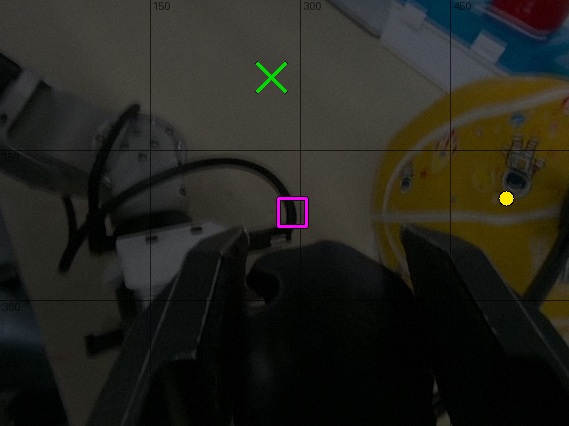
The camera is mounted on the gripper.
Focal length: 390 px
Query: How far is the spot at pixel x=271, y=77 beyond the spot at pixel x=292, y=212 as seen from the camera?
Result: 0.277 m.
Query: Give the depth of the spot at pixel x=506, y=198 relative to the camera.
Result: 0.206 m.
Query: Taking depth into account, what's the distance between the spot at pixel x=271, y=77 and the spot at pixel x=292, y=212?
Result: 0.327 m.
